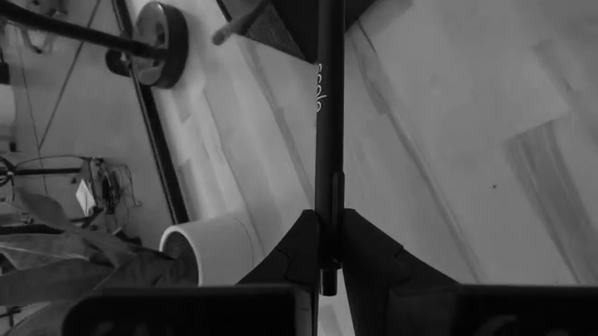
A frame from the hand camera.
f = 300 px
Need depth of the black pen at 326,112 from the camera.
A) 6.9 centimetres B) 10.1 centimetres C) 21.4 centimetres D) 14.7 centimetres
B)
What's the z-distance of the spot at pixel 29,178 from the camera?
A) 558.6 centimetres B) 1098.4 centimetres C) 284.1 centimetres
C)
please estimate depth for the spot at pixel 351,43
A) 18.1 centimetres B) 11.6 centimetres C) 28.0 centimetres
C)
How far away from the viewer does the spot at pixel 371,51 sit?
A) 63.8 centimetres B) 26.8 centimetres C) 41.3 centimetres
B)
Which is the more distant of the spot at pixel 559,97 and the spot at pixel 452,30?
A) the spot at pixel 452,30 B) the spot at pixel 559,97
A)
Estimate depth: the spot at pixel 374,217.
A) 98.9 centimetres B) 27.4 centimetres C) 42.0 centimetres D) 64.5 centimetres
B)
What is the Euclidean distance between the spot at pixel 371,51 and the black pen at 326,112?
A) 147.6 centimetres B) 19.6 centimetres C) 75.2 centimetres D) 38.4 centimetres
B)
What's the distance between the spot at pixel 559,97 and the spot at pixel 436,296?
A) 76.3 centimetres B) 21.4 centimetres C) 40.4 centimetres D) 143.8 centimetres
B)
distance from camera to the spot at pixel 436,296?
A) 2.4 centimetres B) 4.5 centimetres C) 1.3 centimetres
B)
